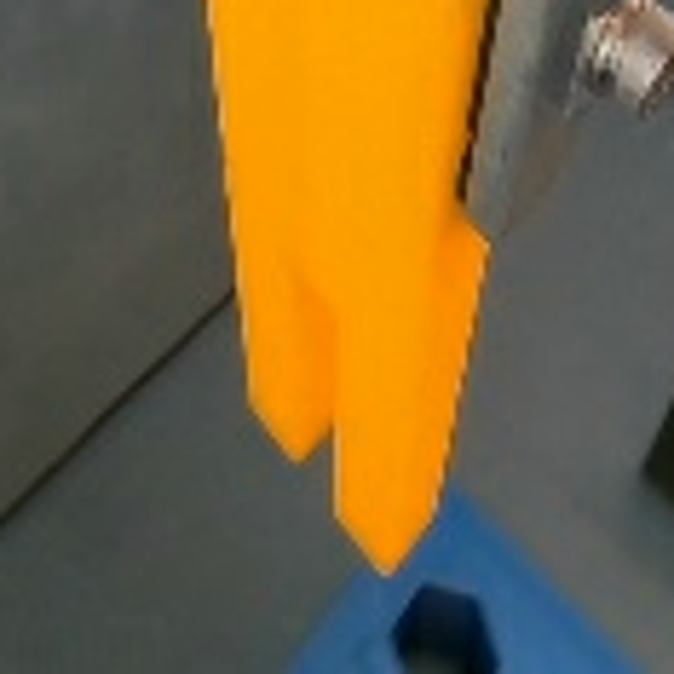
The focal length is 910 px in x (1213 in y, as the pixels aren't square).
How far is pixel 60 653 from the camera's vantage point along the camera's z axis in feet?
1.341

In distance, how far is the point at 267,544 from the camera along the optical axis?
1.442 ft

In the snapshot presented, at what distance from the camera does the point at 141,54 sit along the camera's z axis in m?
0.461

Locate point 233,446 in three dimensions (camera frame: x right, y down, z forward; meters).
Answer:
(-0.053, 0.041, 0.462)

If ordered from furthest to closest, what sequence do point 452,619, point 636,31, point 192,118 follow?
point 192,118 > point 452,619 > point 636,31

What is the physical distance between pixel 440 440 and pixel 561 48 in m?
0.104

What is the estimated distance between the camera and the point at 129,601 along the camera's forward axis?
0.422 metres

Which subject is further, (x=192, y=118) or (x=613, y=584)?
(x=192, y=118)

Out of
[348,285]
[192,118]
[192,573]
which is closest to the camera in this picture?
[348,285]

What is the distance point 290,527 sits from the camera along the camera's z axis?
1.458 feet

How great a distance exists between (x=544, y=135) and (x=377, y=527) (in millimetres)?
113

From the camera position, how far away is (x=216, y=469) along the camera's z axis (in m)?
0.456

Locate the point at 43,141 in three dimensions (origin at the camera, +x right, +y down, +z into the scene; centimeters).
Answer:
(-14.4, -7.2, 43.3)

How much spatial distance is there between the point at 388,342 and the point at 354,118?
39 mm

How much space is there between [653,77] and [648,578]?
1.234ft

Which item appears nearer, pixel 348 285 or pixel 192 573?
pixel 348 285

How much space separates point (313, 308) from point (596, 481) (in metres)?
0.310

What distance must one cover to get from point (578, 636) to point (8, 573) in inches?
10.06

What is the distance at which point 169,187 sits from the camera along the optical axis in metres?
0.474

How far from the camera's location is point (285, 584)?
1.414ft

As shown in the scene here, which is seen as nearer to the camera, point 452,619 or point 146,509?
point 452,619

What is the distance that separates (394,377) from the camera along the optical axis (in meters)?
0.166

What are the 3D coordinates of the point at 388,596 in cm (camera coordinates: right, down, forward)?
(2.1, 7.9, 37.8)
